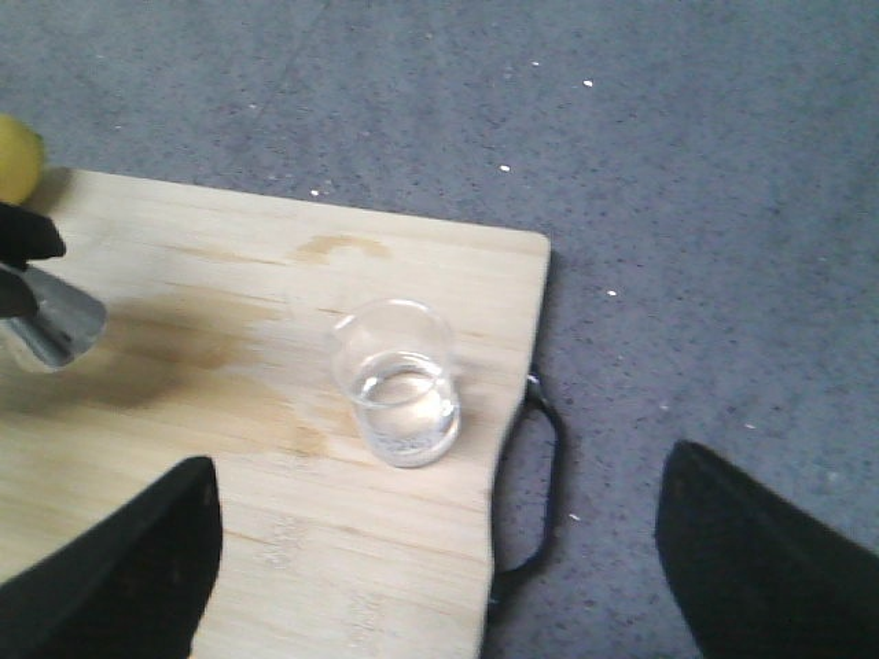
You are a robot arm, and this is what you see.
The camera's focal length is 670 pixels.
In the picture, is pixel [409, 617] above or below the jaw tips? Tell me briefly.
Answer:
Pixel [409, 617] appears below the jaw tips in the picture.
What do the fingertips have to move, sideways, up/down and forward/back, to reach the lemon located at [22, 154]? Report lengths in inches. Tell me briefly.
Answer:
Move the gripper 9 inches to the left, 1 inch up and 11 inches forward.
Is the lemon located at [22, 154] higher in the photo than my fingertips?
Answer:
Yes.
